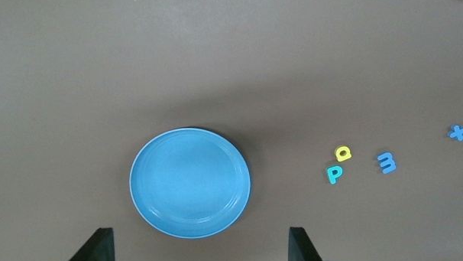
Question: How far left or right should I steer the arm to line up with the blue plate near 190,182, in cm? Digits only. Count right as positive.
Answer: -4.2

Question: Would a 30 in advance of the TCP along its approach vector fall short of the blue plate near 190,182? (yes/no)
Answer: No

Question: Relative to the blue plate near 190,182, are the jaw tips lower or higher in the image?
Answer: Lower

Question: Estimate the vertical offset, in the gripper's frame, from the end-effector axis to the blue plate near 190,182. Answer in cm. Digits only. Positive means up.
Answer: -7.0

